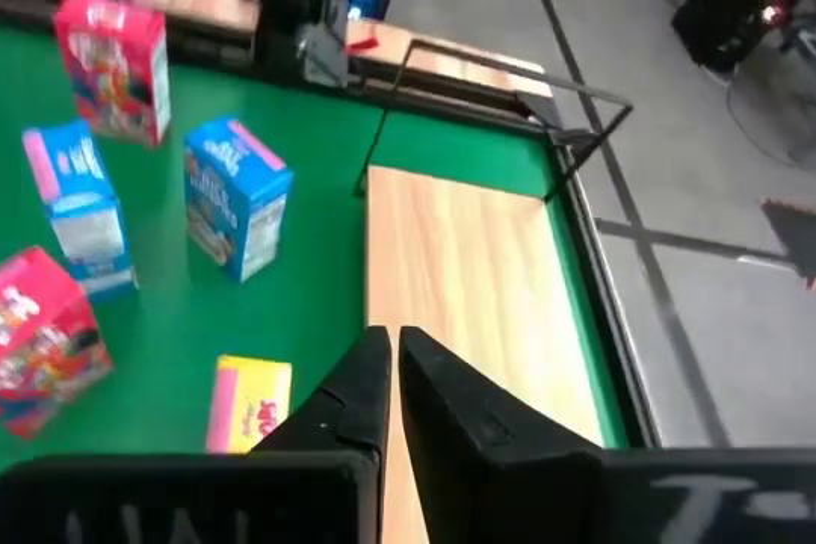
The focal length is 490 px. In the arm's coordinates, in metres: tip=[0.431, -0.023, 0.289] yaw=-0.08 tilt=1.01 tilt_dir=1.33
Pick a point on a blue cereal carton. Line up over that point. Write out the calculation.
Blue cereal carton: pixel (236, 174)
Where the gripper would land: (270, 535)
Offset right in the image ≈ -0.058 m
Offset up in the image ≈ 0.201 m
Image right, in the arm's axes = (cos(yaw), sin(yaw)) = (cos(-0.08), sin(-0.08)) = (0.997, -0.080)
Image up, in the arm's axes = (-sin(yaw), cos(yaw)) = (0.080, 0.997)
Move = offset right × image right + offset up × image up = -0.058 × (0.997, -0.080) + 0.201 × (0.080, 0.997) = (-0.042, 0.205) m
Target = tip + move = (0.431, -0.023) + (-0.042, 0.205) = (0.389, 0.182) m
Length of the move = √((-0.042)² + 0.205²) = 0.209 m
Lined up already (within 0.02 m)? 0.209 ≥ 0.02, so no
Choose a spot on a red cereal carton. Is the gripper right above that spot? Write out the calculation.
Red cereal carton: pixel (5, 340)
Where the gripper would land: (270, 535)
Offset right in the image ≈ -0.153 m
Offset up in the image ≈ 0.065 m
Image right, in the arm's axes = (cos(yaw), sin(yaw)) = (cos(-0.08), sin(-0.08)) = (0.997, -0.080)
Image up, in the arm's axes = (-sin(yaw), cos(yaw)) = (0.080, 0.997)
Move = offset right × image right + offset up × image up = -0.153 × (0.997, -0.080) + 0.065 × (0.080, 0.997) = (-0.147, 0.077) m
Target = tip + move = (0.431, -0.023) + (-0.147, 0.077) = (0.284, 0.054) m
Length of the move = √((-0.147)² + 0.077²) = 0.166 m
Lined up (within 0.02 m)? 0.166 ≥ 0.02, so no
